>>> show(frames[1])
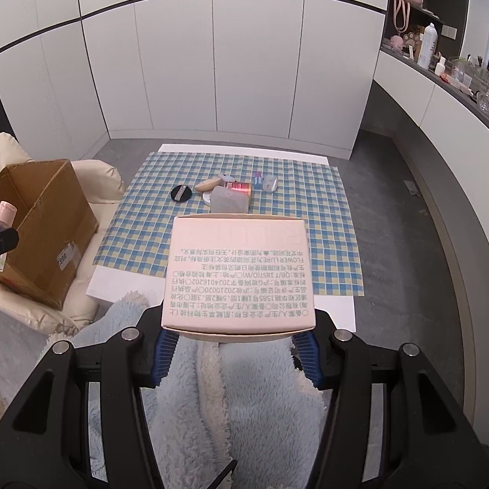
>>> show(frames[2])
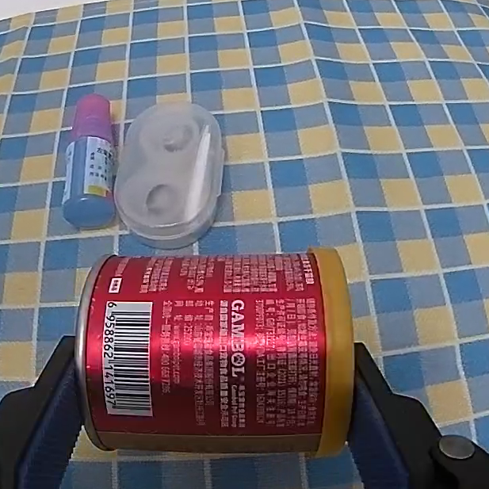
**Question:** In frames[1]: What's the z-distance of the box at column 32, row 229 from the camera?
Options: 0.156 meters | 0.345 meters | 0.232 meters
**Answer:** 0.345 meters

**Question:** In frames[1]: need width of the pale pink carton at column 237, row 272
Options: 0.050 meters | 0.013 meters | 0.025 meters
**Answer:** 0.050 meters

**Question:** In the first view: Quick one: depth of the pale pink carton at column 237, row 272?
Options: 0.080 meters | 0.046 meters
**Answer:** 0.080 meters

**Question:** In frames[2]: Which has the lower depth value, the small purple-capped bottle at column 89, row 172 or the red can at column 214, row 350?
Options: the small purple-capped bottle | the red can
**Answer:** the red can

